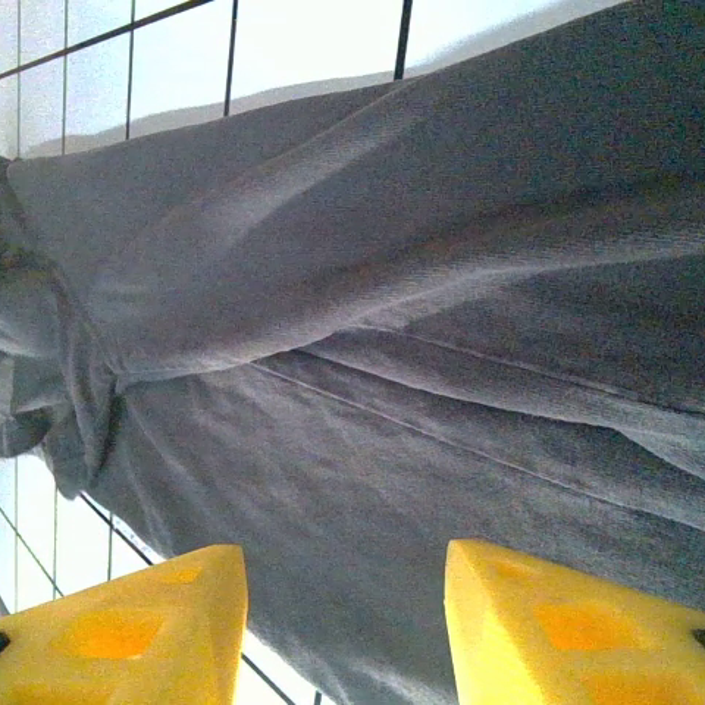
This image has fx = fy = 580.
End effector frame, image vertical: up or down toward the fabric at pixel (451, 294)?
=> Direction: up.
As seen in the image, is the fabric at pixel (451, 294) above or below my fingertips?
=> In the image, the fabric at pixel (451, 294) is above the fingertips.
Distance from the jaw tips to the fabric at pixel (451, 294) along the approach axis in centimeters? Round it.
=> 10 cm or so.
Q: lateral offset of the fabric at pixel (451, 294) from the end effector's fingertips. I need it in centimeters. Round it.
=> Approximately 3 cm right.
